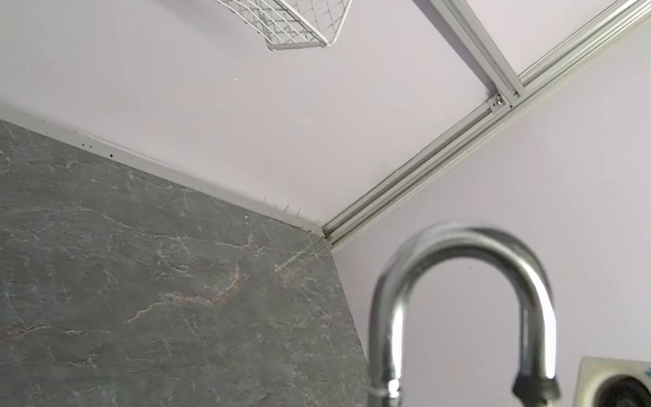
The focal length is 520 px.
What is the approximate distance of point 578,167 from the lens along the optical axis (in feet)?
2.339

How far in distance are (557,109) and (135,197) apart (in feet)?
1.918

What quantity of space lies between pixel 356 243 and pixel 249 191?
0.218 meters

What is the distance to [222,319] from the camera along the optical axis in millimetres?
627

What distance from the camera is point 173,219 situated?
66.2cm

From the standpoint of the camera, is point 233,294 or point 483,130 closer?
point 233,294

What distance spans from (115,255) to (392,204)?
1.496ft

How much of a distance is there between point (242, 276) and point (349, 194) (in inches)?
10.84

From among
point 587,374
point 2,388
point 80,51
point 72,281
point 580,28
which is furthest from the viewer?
point 580,28

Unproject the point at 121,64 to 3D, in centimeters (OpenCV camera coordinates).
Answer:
(-19.8, -13.2, 60.4)

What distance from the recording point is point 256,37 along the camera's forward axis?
0.622 meters

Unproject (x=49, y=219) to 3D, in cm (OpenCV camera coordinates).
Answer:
(-23.9, 1.5, 54.4)

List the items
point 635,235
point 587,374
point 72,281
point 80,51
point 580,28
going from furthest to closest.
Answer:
point 580,28 > point 635,235 > point 80,51 > point 72,281 > point 587,374

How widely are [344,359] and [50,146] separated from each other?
0.421m

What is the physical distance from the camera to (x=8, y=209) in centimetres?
52.0

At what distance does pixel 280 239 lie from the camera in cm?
80.4

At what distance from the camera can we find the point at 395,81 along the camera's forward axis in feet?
2.384

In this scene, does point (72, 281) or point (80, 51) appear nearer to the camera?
point (72, 281)

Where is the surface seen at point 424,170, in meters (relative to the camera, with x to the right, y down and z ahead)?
(0.169, -0.051, 0.861)

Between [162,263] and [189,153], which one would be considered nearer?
[162,263]

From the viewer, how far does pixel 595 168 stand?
0.698 meters

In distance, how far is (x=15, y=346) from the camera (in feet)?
1.500
